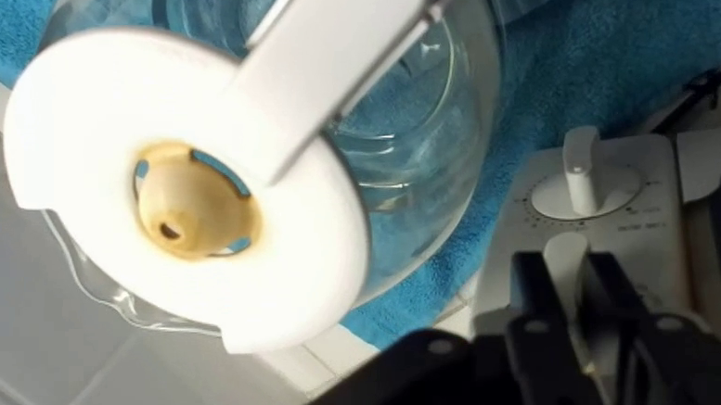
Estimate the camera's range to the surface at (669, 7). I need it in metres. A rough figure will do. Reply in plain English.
The surface at (669, 7) is at a depth of 0.26 metres.

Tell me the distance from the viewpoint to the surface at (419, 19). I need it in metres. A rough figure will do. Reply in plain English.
The surface at (419, 19) lies at roughly 0.15 metres from the camera.

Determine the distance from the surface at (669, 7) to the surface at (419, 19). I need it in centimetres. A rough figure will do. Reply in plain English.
The distance of the surface at (669, 7) from the surface at (419, 19) is about 16 centimetres.

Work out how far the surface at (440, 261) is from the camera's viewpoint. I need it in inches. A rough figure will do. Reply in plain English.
Along the camera's viewing axis, the surface at (440, 261) is 14 inches out.

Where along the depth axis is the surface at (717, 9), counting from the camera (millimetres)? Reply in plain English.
The surface at (717, 9) lies at roughly 254 millimetres from the camera.

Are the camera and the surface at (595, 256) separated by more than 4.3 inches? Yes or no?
Yes.

